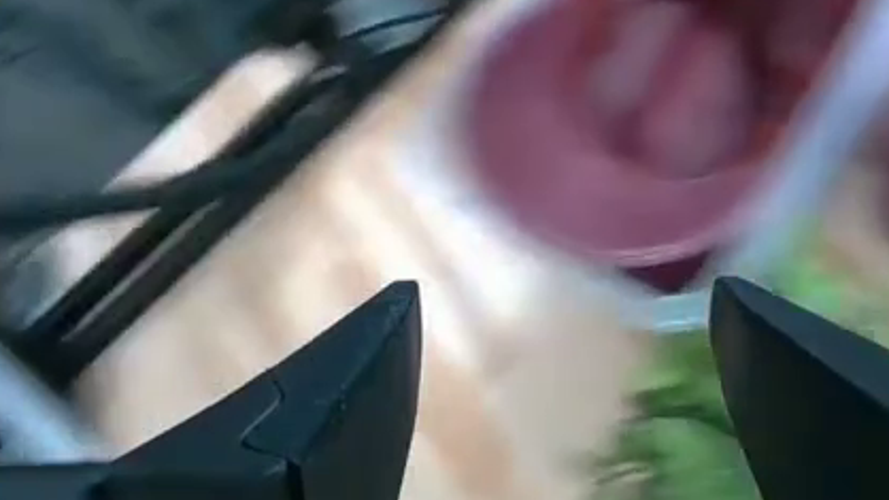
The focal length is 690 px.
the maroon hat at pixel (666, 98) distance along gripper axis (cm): 26
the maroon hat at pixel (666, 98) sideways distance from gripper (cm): right 7
